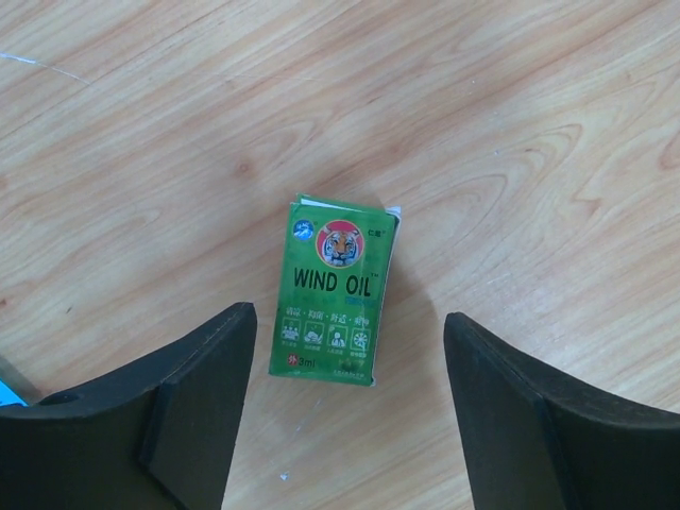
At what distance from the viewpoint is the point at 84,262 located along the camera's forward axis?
16.8 cm

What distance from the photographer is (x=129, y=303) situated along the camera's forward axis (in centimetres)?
16.8

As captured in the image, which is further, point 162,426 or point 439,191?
point 439,191

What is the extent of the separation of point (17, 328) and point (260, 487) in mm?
107

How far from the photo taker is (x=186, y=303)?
0.548ft

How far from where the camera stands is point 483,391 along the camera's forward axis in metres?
0.100

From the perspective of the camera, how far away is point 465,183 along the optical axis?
0.529 feet

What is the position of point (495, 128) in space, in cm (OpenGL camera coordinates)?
(5.5, 4.5, -16.0)

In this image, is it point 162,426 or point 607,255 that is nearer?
point 162,426

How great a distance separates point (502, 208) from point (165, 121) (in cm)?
12.4

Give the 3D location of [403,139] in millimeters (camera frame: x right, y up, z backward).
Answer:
(22, 41, -162)

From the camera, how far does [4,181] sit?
0.168 metres

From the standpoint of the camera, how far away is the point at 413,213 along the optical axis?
0.533ft

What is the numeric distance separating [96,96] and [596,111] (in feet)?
0.584

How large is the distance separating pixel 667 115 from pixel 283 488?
7.56 inches

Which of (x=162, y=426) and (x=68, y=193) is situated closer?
(x=162, y=426)

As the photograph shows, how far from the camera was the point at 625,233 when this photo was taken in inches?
6.27
